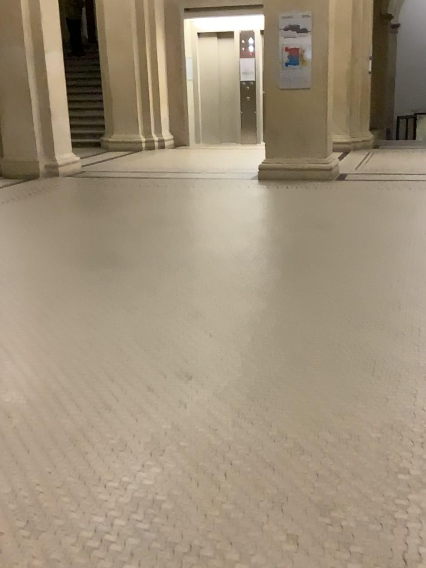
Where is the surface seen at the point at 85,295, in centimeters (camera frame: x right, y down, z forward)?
(-83, 7, 464)

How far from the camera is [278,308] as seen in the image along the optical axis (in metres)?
4.26

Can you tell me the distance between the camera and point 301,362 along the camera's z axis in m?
3.50

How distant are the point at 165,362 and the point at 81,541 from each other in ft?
4.61

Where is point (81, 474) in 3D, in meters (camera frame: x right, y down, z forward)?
(-0.47, 0.69, 2.60)

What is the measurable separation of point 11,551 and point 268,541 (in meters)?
0.78

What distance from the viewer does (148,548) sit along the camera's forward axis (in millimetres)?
2185

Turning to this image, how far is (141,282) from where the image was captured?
4.87 metres

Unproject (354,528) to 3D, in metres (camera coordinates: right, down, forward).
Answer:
(0.45, 0.77, 2.23)

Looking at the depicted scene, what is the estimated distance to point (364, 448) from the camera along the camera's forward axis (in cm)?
269

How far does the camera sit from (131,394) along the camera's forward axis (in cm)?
321

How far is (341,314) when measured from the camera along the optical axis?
411cm

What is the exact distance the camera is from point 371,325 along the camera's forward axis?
394cm

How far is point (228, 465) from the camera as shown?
2621 millimetres
